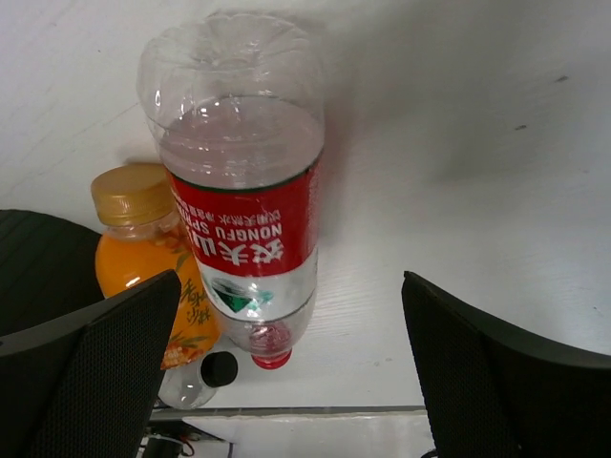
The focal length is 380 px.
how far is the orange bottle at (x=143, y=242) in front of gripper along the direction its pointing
0.037m.
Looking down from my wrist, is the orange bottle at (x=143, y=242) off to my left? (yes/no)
Yes.
